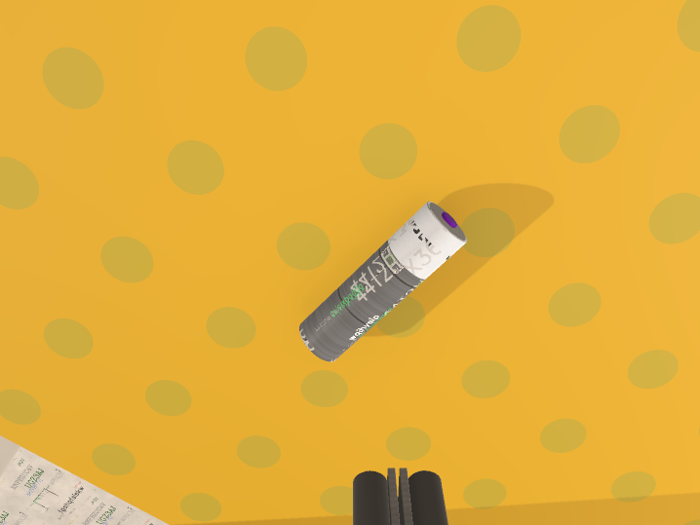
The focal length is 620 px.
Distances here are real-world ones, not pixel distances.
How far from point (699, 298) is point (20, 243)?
0.243m

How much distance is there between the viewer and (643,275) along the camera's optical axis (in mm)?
220

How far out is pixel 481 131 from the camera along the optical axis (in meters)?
0.197

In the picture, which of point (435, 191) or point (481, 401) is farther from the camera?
point (481, 401)

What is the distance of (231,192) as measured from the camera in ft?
0.685

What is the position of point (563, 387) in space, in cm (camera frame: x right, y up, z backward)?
(8.4, -4.9, -24.4)

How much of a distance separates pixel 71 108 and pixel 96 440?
0.143 metres

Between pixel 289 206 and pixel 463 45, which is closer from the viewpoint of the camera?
pixel 463 45

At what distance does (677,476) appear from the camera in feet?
0.870

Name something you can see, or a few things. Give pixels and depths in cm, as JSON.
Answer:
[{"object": "battery", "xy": [382, 281], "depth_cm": 20.3}]

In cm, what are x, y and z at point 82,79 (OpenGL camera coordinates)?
(-8.3, 5.7, -19.2)

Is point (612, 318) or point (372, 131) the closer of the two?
point (372, 131)

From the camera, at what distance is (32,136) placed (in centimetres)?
20.1

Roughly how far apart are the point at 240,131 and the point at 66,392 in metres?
0.134

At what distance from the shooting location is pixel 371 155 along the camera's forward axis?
201mm

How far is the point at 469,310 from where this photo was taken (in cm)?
22.8

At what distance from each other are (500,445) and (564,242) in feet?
0.313

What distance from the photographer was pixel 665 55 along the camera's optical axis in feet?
0.606
